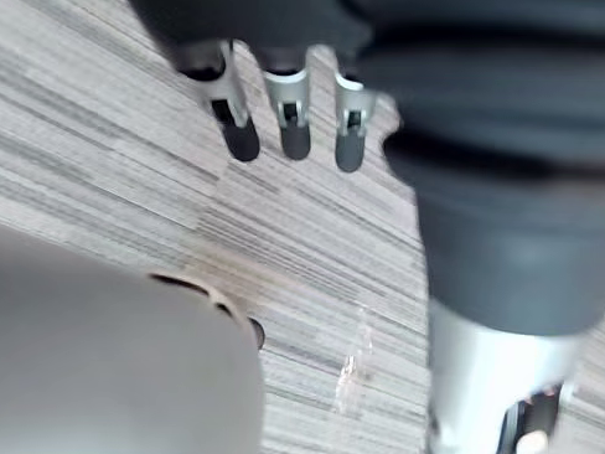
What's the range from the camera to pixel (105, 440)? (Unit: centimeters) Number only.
13.0

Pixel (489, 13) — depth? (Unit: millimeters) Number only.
42

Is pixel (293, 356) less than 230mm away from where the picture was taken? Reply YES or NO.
NO

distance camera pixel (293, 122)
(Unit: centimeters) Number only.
17.9

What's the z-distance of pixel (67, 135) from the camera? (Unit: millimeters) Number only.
525

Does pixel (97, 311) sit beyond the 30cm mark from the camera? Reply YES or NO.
NO

